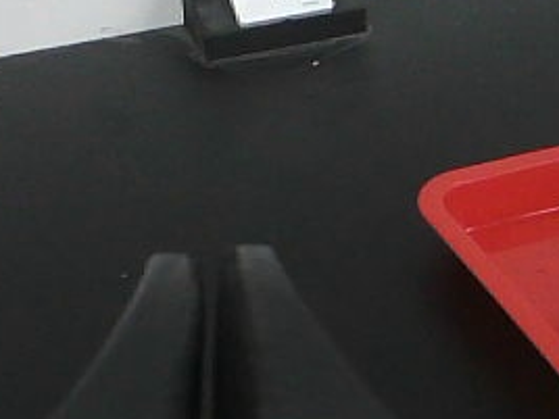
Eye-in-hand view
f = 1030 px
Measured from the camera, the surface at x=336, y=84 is 32.2 inches away.
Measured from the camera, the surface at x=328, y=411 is 3.4 inches away.
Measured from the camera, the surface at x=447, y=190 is 24.4 inches away.
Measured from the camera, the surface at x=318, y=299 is 23.3 inches away.
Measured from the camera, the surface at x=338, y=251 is 24.8 inches away.
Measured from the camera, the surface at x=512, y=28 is 34.9 inches away.
